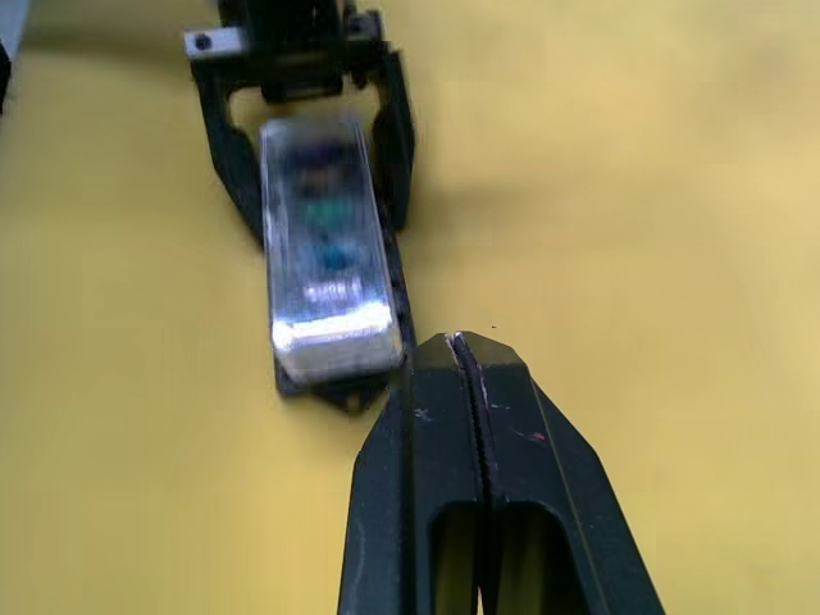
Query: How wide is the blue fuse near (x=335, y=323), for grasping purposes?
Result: I'd estimate 39 mm.
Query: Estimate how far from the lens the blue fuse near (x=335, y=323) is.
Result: Looks like 156 mm.
